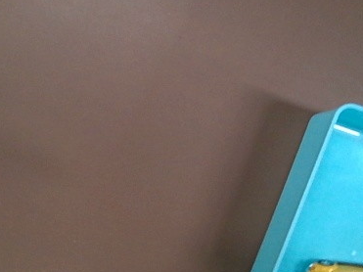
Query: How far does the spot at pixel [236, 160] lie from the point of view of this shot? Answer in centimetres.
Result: 47.0
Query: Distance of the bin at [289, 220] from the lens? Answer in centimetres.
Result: 38.4
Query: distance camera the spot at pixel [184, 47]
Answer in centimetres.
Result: 46.2
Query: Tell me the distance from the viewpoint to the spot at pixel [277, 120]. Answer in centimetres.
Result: 46.6
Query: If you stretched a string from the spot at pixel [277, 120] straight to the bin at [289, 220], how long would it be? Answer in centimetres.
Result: 13.2
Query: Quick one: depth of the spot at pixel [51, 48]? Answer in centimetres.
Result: 46.6
